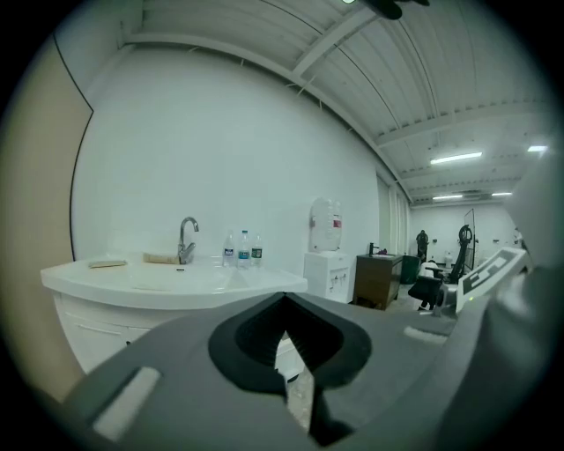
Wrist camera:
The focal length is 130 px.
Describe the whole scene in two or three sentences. A wide-angle view shows a white room with a white sink counter, a chrome faucet and a few plastic bottles along the wall. A water dispenser and a dark brown cabinet stand farther along, with dark equipment and ceiling lights in the background. Black and grey gripper parts fill the foreground.
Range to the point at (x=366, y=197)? 187.1 cm
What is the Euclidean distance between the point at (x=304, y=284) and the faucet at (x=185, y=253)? 61.5 cm
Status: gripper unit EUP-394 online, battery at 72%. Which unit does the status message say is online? EUP-394
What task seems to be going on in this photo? Unclear; perhaps something at the sink counter
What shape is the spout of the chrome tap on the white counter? A curved, hook-like arch
